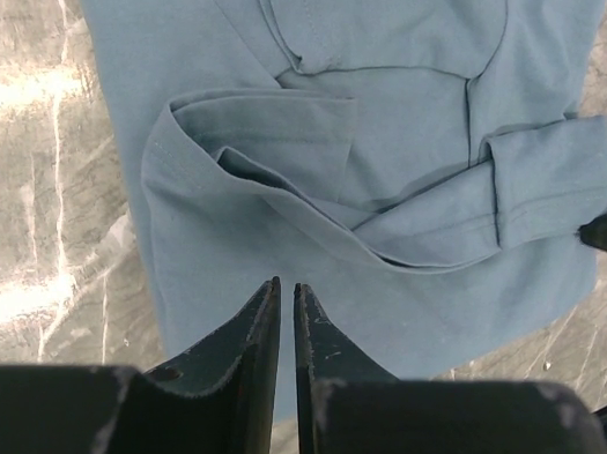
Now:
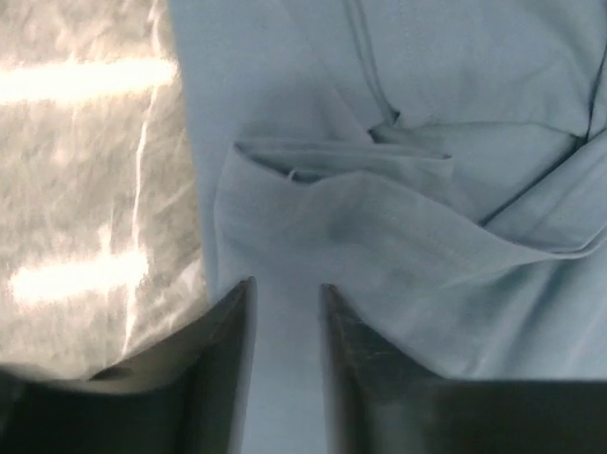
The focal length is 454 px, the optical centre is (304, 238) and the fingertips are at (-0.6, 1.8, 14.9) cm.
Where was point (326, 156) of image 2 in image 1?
[243, 101]
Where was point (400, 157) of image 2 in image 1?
[308, 98]
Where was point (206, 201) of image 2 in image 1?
[129, 154]
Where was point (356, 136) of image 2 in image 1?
[265, 82]
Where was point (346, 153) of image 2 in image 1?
[260, 96]
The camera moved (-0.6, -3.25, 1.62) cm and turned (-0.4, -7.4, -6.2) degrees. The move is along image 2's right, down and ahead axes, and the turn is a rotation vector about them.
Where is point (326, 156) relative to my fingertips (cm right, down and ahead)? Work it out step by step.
Same point in image 1: (243, 101)
Lens distortion: small
Corrected for the turn = (243, 101) rotated by (0.4, 7.4, 6.2) degrees = (317, 96)
Parallax in y = 96 − 156 = -60 px
Pixels from centre = 96 − 238 = -142 px
Depth = (focal length × move down − pixels from centre × move ahead) ÷ parallax = (454 × (-3.25) − (-142) × 1.62) ÷ (-60) = (-1475.5 − (-230.04)) ÷ (-60) = -1245.46 ÷ (-60) = 20.8 cm
Right of the camera = (x − centre x) × depth ÷ focal length = (326 − 304) × 20.8 ÷ 454 = 1.0 cm
Down from the camera = (y − centre y) × depth ÷ focal length = (156 − 238) × 20.8 ÷ 454 = -3.8 cm
Offset = (right, down, depth) − fingertips = (1.0, -3.8, 20.8) − (-0.6, 1.8, 14.9) = (1.6, -5.6, 5.9) cm
Between the fingers? no
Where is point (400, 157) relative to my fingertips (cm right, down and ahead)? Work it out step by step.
Same point in image 1: (308, 98)
Lens distortion: small
Corrected for the turn = (308, 98) rotated by (0.4, 7.4, 6.2) degrees = (383, 97)
Parallax in y = 97 − 157 = -60 px
Pixels from centre = 97 − 238 = -141 px
Depth = (focal length × move down − pixels from centre × move ahead) ÷ parallax = (454 × (-3.25) − (-141) × 1.62) ÷ (-60) = (-1475.5 − (-228.42)) ÷ (-60) = -1247.08 ÷ (-60) = 20.8 cm
Right of the camera = (x − centre x) × depth ÷ focal length = (400 − 304) × 20.8 ÷ 454 = 4.4 cm
Down from the camera = (y − centre y) × depth ÷ focal length = (157 − 238) × 20.8 ÷ 454 = -3.7 cm
Offset = (right, down, depth) − fingertips = (4.4, -3.7, 20.8) − (-0.6, 1.8, 14.9) = (5.0, -5.5, 5.9) cm
Between the fingers? no
